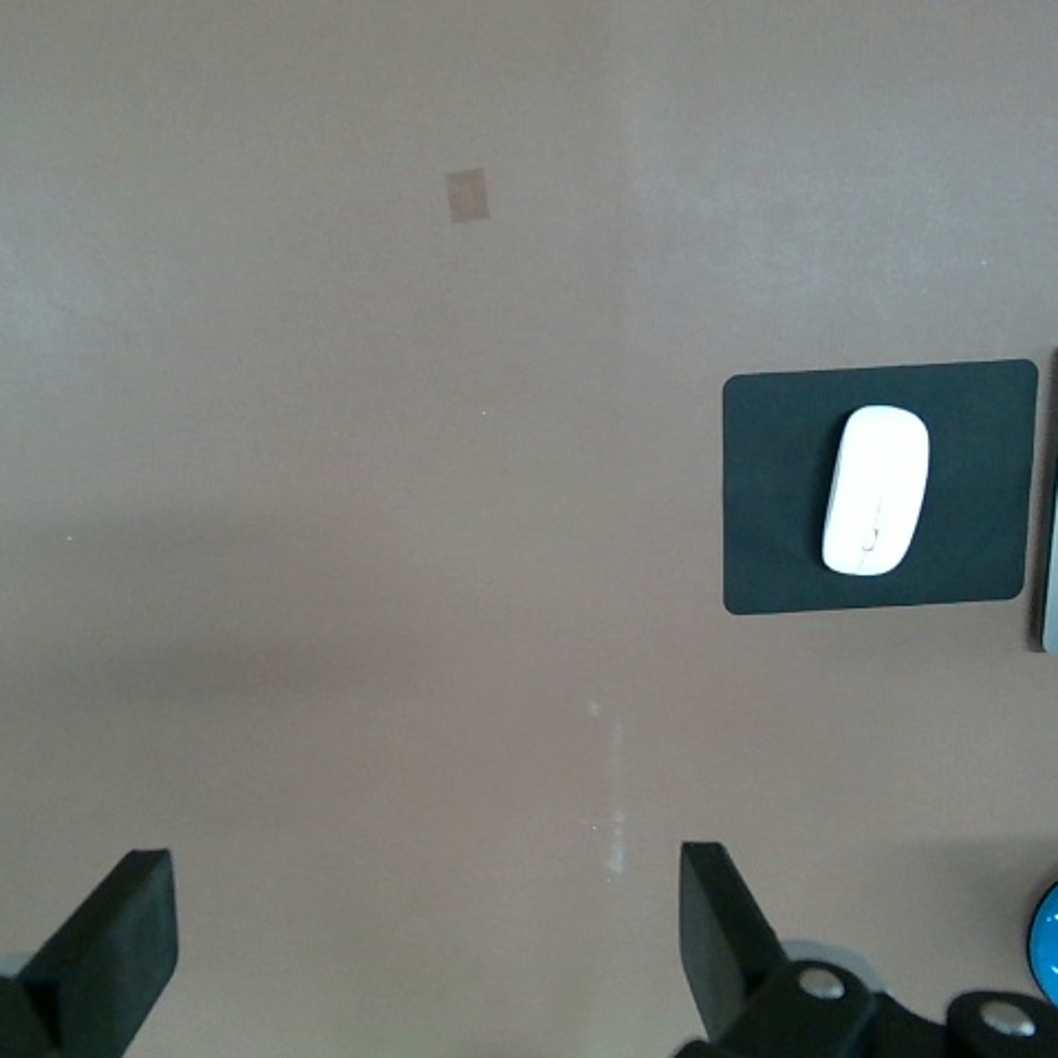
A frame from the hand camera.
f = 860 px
[request] Need to know how long the mouse is before moving on. Answer in millimeters.
[reply] 112
[request] How much is the width of the mouse in millimeters?
[reply] 60
[request] Range to the mouse in millimeters?
[reply] 543
